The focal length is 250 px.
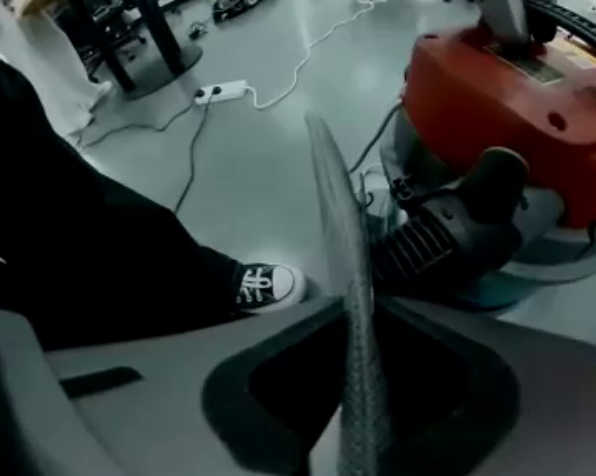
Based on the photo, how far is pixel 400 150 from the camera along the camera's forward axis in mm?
208

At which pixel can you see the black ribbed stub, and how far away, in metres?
[455, 223], 0.121 metres

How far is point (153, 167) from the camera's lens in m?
0.89

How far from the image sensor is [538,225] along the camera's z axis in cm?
11.3

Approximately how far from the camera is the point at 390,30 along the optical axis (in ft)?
3.00

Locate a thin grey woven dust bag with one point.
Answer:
[343,228]

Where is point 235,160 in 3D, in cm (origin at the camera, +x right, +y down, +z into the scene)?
(-20.2, -23.3, 77.7)

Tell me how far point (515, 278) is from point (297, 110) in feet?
2.67

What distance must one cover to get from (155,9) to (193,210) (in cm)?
122.5

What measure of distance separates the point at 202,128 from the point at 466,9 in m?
1.67

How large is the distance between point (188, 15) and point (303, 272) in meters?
2.99

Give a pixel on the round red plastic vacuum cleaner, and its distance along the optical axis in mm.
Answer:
[530,114], 87 mm

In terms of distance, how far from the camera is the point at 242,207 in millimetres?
691

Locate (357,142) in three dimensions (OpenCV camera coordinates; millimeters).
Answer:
(163, -272, 669)

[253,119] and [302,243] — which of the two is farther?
[253,119]

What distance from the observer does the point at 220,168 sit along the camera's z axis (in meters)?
0.78

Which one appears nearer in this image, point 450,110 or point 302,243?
point 450,110

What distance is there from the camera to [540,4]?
7.4 cm

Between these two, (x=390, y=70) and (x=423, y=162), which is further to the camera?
(x=390, y=70)

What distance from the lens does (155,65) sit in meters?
1.40
